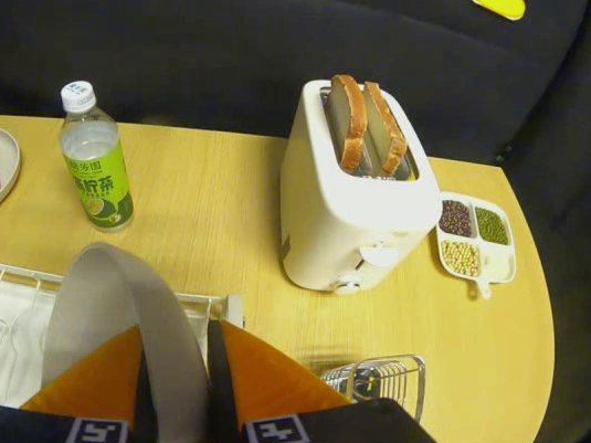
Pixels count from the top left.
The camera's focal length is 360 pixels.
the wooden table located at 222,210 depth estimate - 449 mm.
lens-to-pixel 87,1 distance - 344 mm.
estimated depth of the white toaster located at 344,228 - 298 mm.
